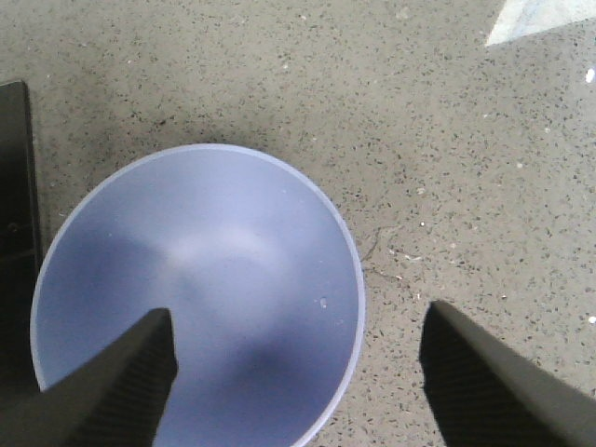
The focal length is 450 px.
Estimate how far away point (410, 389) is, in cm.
25.6
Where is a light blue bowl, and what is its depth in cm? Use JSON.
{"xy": [214, 233], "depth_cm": 27.8}
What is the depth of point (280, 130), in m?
0.309
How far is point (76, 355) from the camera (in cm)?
22.4
